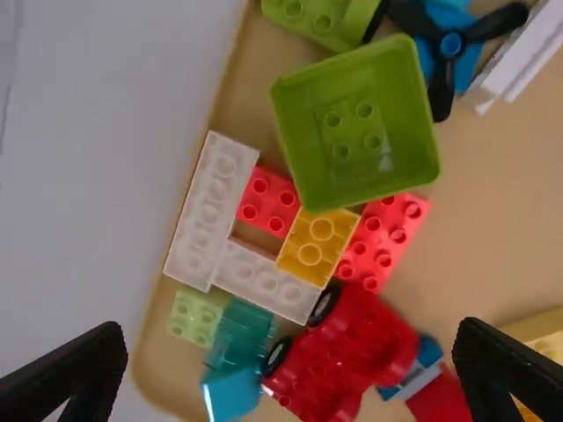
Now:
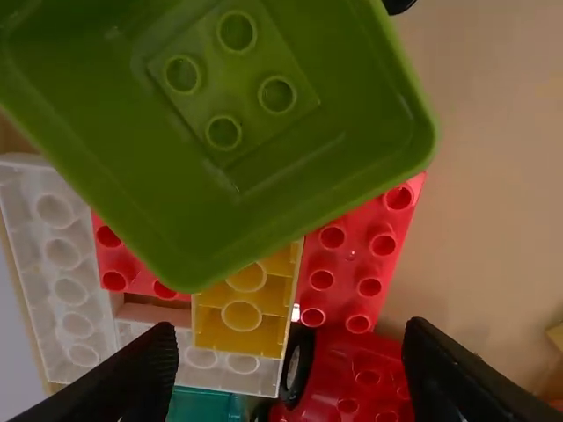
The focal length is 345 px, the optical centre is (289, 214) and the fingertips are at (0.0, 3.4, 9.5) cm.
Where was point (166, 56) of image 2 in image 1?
[327, 110]
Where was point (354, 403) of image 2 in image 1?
[356, 334]
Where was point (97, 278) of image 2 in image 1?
[226, 213]
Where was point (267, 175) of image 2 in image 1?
[354, 177]
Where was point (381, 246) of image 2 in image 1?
[397, 238]
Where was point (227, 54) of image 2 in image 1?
[355, 116]
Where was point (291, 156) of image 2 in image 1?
[368, 171]
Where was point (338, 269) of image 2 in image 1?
[370, 245]
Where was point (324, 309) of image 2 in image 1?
[354, 268]
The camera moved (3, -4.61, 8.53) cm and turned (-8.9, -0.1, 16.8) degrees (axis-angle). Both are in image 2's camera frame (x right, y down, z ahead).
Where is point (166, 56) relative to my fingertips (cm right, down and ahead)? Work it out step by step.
Match in image 1: (327, 110)
Lens distortion: small
With the camera's turn undone = (327, 110) rotated by (8.9, 0.1, -16.8) degrees = (288, 42)
Parallax in x = 288 - 166 = 122 px
Pixels from centre = 288 - 289 = -1 px
Depth = (focal length × move right - pixels from centre × move ahead) / parallax = (345 × 3 - (-1) × 8.53) / 122 = (1035 - (-8.53)) / 122 = 1043.53 / 122 = 8.6 cm
Right of the camera = (x - centre x) × depth / focal length = (166 - 289) × 8.6 / 345 = -3.1 cm
Down from the camera = (y - centre y) × depth / focal length = (56 - 214) × 8.6 / 345 = -3.9 cm
Offset = (right, down, depth) - fingertips = (-3.1, -3.9, 8.6) - (0.0, 3.4, 9.5) = (-3.1, -7.3, -0.9) cm
Would closing now pinch that exact spot? no
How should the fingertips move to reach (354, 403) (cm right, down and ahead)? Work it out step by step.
Match in image 1: (356, 334)
Lens distortion: small
With the camera's turn undone = (356, 334) rotated by (8.9, 0.1, -16.8) degrees = (377, 254)
Parallax in y = 254 - 403 = -149 px
Pixels from centre = 254 - 214 = 40 px
Depth = (focal length × move down - pixels from centre × move ahead) / parallax = (345 × (-4.61) - 40 × 8.53) / (-149) = (-1590.45 - 341.2) / (-149) = -1931.65 / (-149) = 13.0 cm
Right of the camera = (x - centre x) × depth / focal length = (354 - 289) × 13.0 / 345 = 2.4 cm
Down from the camera = (y - centre y) × depth / focal length = (403 - 214) × 13.0 / 345 = 7.1 cm
Offset = (right, down, depth) - fingertips = (2.4, 7.1, 13.0) - (0.0, 3.4, 9.5) = (2.4, 3.7, 3.5) cm
Would closing now pinch that exact spot? no
